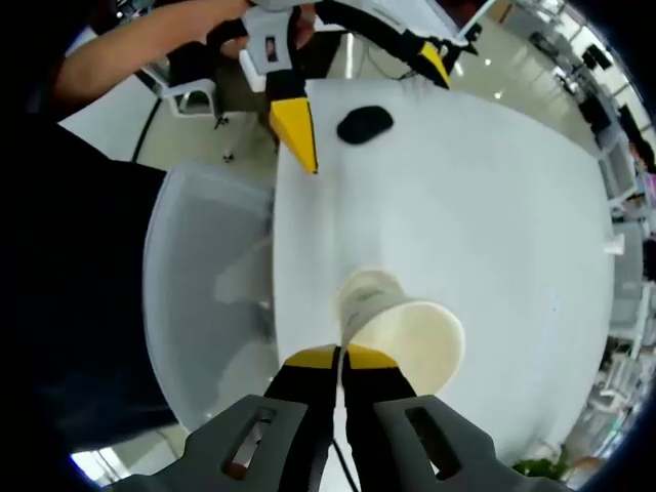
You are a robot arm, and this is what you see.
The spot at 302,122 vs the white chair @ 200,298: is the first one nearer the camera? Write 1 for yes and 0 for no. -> 1
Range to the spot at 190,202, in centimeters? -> ~20.8 cm.
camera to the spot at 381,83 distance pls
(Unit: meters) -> ~0.343 m.
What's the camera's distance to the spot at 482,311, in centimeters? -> ~30.0 cm.
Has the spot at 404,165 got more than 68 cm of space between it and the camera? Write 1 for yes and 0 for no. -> 0
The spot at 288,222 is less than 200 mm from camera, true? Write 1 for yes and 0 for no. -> 0
